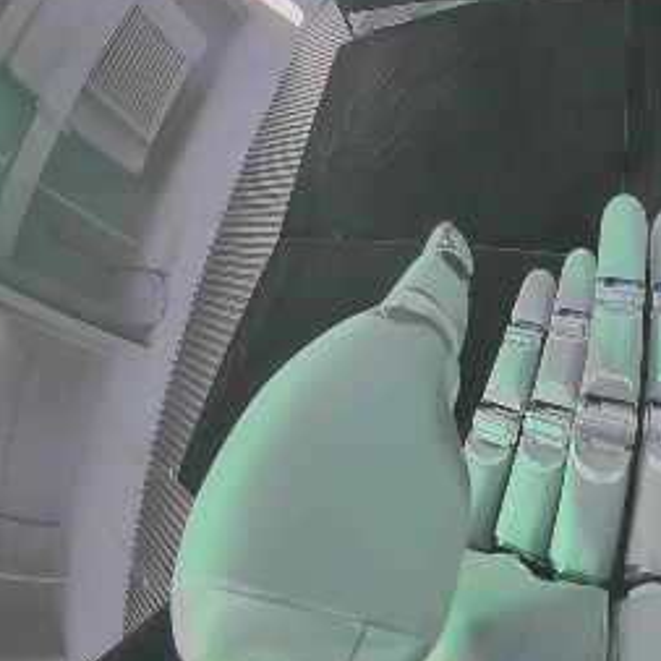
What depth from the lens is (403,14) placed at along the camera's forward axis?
3.981ft

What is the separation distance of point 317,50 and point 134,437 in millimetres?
1743

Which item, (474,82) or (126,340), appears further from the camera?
(126,340)

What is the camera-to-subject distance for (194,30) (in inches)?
74.23

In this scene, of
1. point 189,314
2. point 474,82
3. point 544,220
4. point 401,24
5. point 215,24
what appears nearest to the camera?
point 544,220

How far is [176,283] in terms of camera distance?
1708mm

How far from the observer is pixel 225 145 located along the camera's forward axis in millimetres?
1870

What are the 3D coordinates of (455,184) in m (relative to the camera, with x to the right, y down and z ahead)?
(0.308, -0.305, 0.829)

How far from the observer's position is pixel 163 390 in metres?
1.561

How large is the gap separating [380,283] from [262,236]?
0.653 m

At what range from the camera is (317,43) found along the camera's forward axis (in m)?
1.652

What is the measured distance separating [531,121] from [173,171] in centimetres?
185.7

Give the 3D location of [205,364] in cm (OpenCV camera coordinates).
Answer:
(-50.6, 10.4, 139.8)

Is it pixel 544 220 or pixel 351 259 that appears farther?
pixel 351 259

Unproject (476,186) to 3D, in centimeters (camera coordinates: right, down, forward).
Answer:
(34.8, -29.0, 78.6)

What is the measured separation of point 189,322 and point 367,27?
1307mm

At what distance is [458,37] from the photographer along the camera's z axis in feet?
3.181

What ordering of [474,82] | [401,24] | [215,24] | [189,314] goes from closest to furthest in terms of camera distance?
[474,82] < [401,24] < [189,314] < [215,24]

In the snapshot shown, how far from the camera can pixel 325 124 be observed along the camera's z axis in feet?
4.217

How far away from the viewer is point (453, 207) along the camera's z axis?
32.27 inches

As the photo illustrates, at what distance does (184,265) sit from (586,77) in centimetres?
174.4

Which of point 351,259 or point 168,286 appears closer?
point 351,259

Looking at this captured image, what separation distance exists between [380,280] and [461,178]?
299 millimetres
